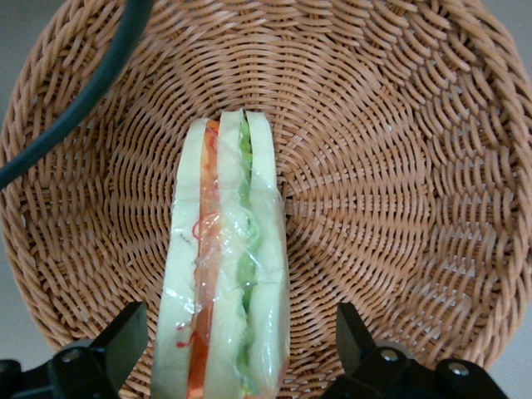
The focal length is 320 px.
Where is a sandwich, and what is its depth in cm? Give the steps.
Location: (225, 266)
Opposite edges: (168, 251), (288, 265)
Size in the image = sqrt((288 - 168)**2 + (265 - 251)**2) = 121 px
Actual size ~ 5.1 cm
Depth = focal length * actual size / size in the image = 320 * 5.1 / 121 = 13.5 cm
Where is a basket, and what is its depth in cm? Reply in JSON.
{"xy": [374, 183], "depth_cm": 20.1}
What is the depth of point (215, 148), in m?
0.170
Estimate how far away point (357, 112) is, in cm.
20.0
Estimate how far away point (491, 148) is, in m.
0.167
